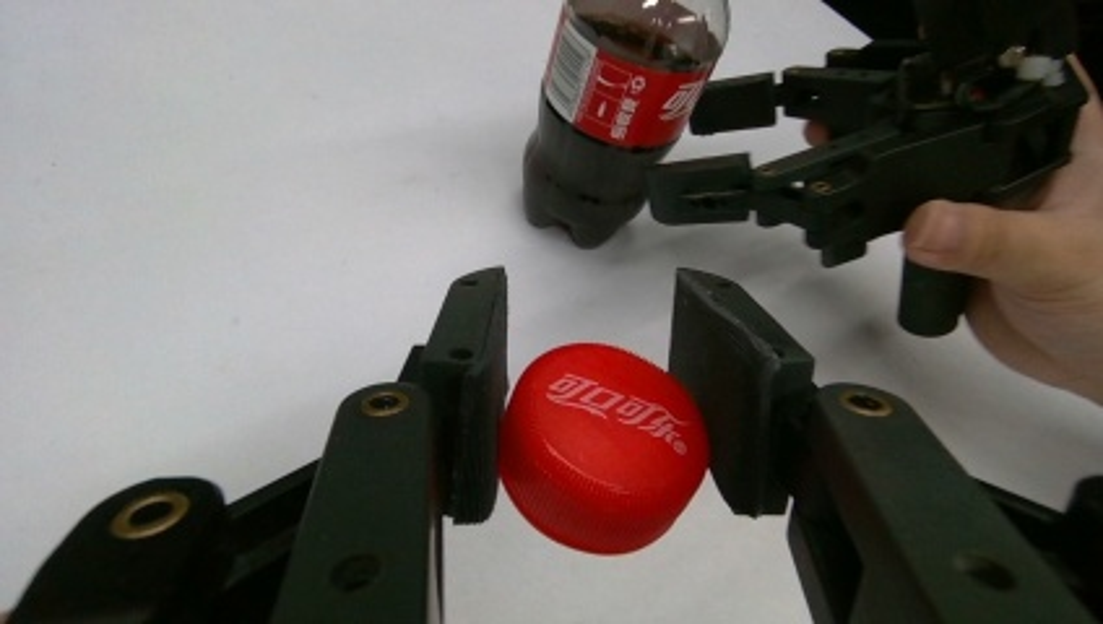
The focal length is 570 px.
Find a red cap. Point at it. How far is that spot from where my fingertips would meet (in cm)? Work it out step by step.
Where the fingertips would meet: pixel (600, 349), depth ≈ 11.4 cm
Red cap: pixel (604, 443), depth ≈ 8.4 cm
Ahead = object depth − fingertip depth = 8.4 − 11.4 = -3.0 cm
Right of the fingertips ≈ -0.2 cm
Down from the fingertips ≈ 1.2 cm
Distance = √(ahead² + right² + down²) = √((-3.0)² + (-0.2)² + 1.2²) = 3.2 cm
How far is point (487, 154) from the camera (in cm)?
28.3
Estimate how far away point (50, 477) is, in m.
0.165
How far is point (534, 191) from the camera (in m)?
0.251
